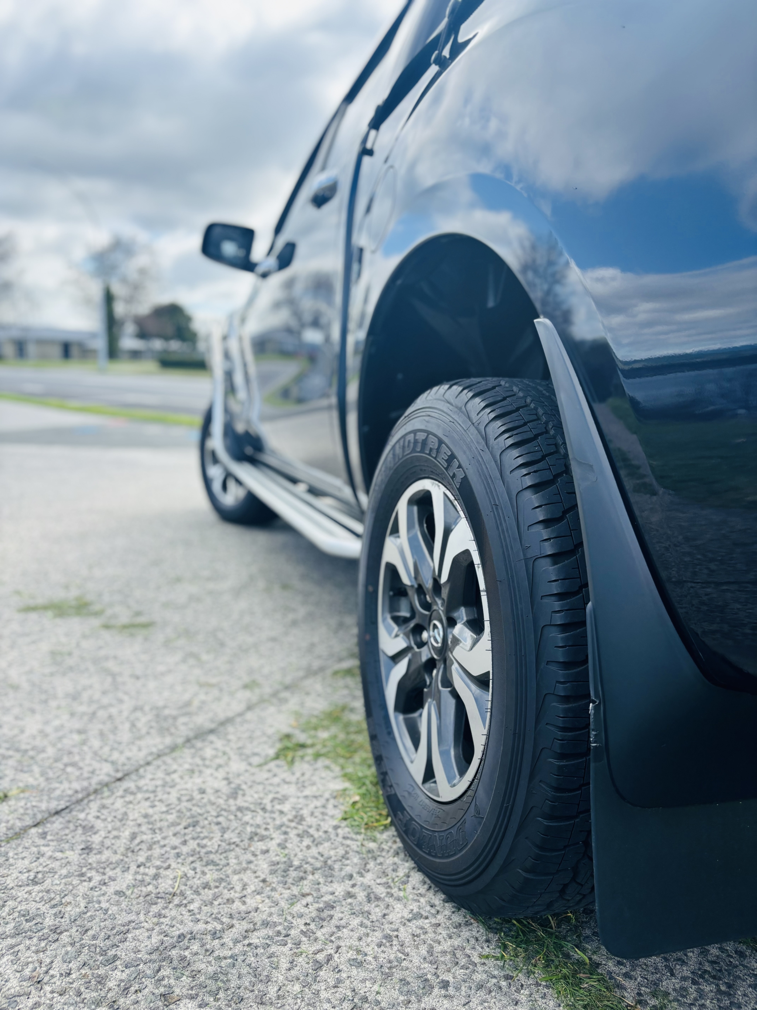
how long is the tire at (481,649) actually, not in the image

0.72 meters

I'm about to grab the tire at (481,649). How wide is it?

0.30 meters

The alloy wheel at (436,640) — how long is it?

0.48 meters

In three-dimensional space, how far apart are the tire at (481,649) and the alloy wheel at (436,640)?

0.15 meters

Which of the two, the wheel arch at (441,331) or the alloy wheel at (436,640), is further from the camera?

the wheel arch

